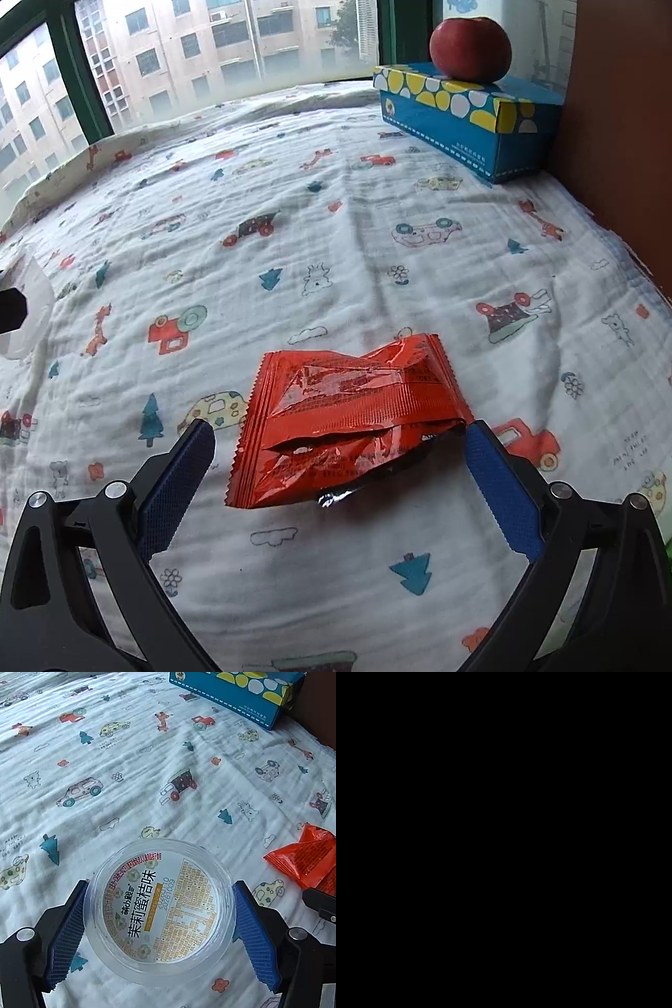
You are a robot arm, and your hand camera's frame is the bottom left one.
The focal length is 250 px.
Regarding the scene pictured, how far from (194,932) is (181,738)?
0.910 feet

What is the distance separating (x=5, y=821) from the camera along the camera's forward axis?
222 millimetres

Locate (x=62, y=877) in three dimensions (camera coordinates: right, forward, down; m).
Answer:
(-0.090, 0.203, 0.034)

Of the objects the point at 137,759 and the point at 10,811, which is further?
the point at 137,759

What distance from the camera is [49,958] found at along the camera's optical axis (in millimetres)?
66

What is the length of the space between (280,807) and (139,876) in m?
0.226

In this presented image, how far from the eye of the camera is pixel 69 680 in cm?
39.0

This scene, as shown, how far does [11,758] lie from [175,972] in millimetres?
308

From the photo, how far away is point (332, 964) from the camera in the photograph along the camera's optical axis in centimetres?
6.2

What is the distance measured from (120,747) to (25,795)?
0.132 meters

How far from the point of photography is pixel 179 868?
11.9 centimetres

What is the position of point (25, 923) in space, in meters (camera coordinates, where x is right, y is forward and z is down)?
(-0.112, 0.172, 0.069)

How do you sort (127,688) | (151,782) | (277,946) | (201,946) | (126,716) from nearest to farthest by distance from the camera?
1. (277,946)
2. (201,946)
3. (151,782)
4. (126,716)
5. (127,688)

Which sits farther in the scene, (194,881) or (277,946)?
(194,881)

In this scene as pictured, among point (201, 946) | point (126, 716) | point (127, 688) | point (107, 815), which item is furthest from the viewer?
point (127, 688)

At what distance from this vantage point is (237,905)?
0.110 m

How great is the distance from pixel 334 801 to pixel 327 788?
0.029 meters

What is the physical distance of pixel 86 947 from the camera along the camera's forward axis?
177 mm

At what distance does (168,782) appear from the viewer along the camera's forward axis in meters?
0.274

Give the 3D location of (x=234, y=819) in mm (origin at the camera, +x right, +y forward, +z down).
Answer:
(70, 263, -22)

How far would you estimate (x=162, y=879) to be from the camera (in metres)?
0.117

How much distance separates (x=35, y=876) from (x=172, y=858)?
0.140 meters
